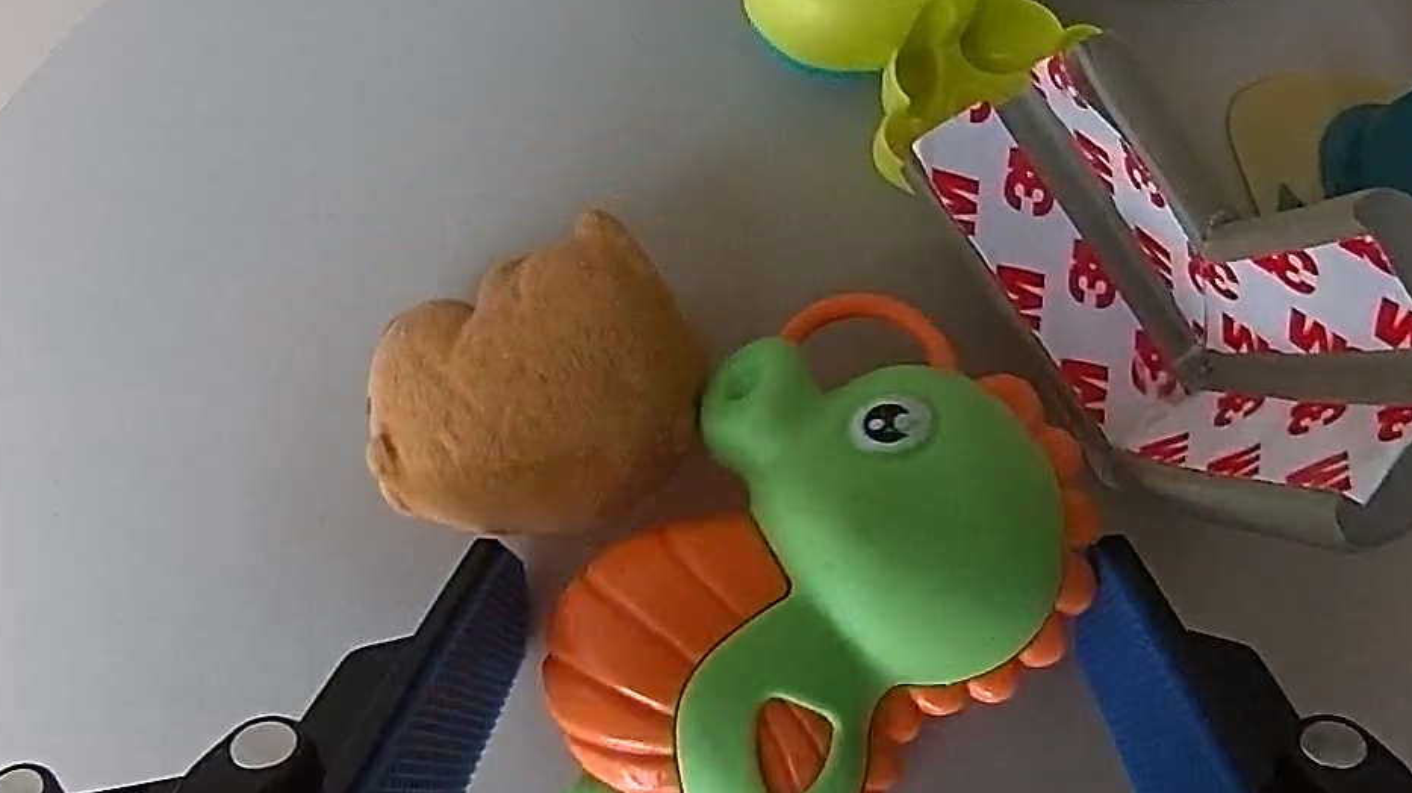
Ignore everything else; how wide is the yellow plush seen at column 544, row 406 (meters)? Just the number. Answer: 0.031
